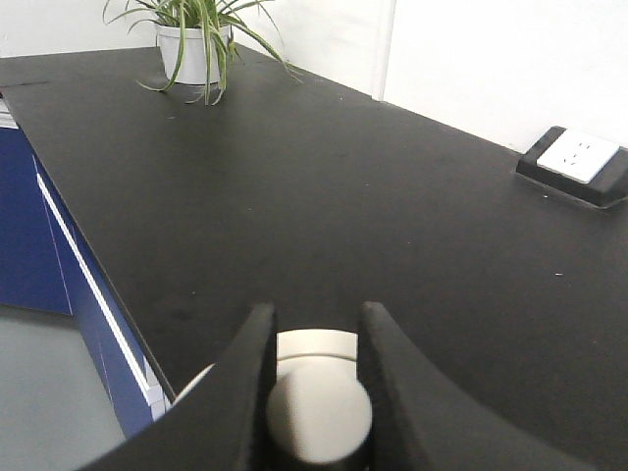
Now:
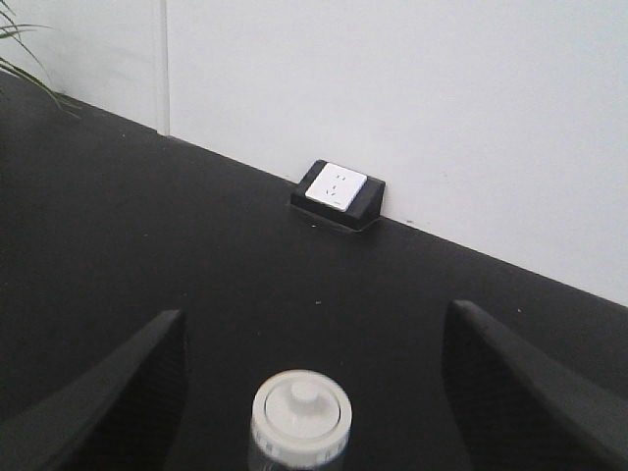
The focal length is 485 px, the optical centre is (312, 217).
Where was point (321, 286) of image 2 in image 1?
[560, 258]
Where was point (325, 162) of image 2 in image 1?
[563, 128]
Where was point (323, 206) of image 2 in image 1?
[559, 176]
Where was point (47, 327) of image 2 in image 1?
[284, 250]
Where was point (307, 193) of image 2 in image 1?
[539, 161]
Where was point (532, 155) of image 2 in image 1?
out of view
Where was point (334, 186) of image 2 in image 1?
[574, 155]
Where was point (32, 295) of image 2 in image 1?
[270, 222]
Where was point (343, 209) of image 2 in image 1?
[585, 181]
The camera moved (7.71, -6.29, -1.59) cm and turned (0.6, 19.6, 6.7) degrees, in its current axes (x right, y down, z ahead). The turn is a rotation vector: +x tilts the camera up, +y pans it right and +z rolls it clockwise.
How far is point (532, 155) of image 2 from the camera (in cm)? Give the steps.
In image 1: out of view, so can't triangulate
Depth by eye ≈ 72.8 cm
